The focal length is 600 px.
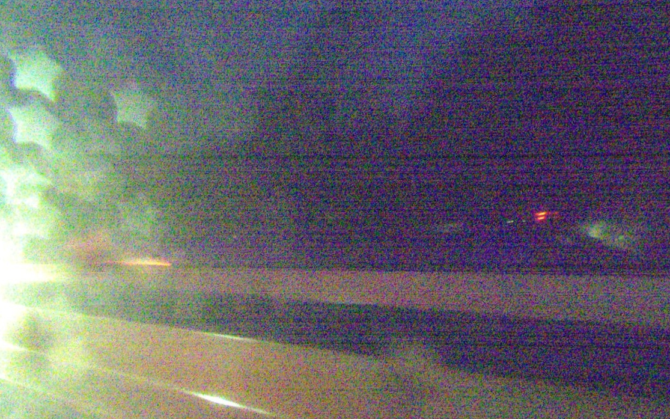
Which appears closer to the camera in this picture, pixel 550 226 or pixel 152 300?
pixel 152 300

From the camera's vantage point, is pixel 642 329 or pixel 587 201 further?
pixel 587 201

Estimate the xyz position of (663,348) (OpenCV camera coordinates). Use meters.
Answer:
(2.21, 0.92, 4.10)

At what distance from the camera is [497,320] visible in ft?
15.8

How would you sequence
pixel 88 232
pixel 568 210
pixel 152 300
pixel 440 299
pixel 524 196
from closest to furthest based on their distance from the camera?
pixel 440 299 < pixel 152 300 < pixel 568 210 < pixel 524 196 < pixel 88 232

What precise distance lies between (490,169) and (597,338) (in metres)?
33.8

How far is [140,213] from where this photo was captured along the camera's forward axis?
193ft

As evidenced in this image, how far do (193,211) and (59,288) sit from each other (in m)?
38.6

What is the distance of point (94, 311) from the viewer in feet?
28.6

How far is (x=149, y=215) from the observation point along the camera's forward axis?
64546mm

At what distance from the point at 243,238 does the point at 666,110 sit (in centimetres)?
2946

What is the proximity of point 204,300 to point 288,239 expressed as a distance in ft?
112

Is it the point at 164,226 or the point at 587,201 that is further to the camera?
the point at 164,226

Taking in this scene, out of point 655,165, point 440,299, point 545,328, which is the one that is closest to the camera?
point 545,328

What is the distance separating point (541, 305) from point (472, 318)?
0.59 m

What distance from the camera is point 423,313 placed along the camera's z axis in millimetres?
5257

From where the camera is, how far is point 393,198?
5.24 m

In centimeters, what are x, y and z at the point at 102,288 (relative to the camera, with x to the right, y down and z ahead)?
(-344, 114, 870)

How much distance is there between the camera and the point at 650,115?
29.4m

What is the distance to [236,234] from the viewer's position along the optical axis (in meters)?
46.4

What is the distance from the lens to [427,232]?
33719 millimetres

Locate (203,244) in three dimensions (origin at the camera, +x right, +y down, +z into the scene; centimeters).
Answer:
(-1180, 305, 5311)

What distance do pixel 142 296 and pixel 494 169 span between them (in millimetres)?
31665
